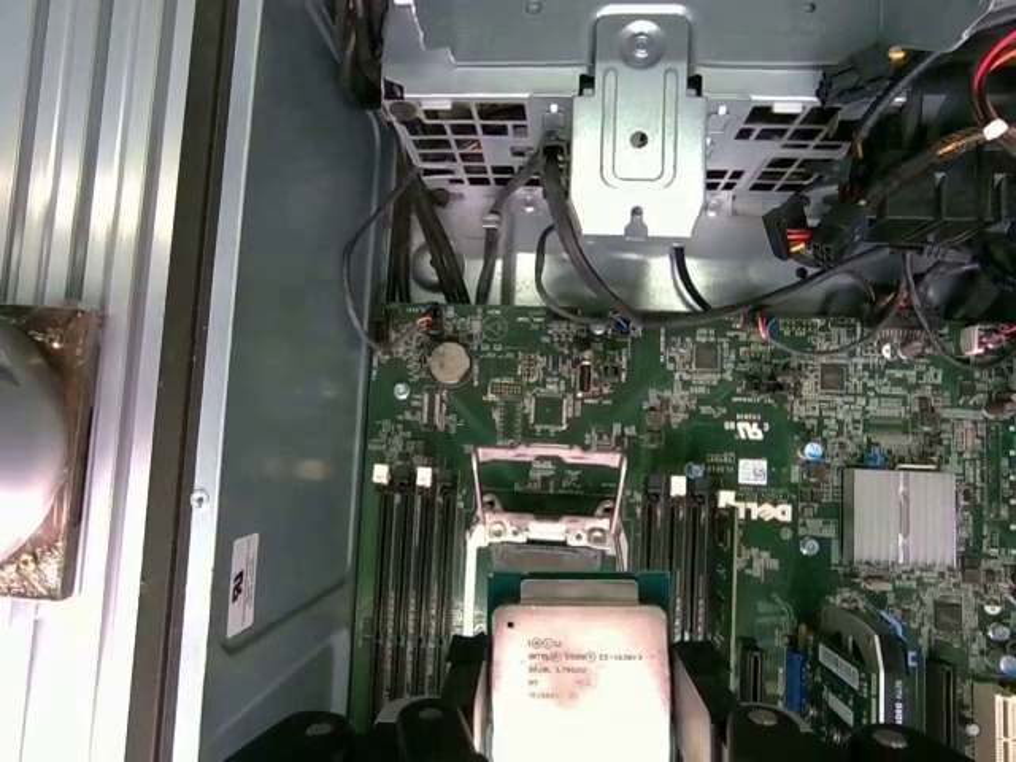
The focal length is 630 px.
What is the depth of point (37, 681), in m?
0.34
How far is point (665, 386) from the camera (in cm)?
29.9
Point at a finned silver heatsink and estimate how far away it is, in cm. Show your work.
Location: (897, 511)
Edges: (900, 470), (900, 565)
Size in the image = 565 - 470 = 95 px
Real size ≈ 4.2 cm
Distance from the camera = focal length × real size / size in the image = 630 × 4.2 / 95 = 27.9 cm
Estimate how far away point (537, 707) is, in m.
0.14
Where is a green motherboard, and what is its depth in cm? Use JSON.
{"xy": [764, 472], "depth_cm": 29.2}
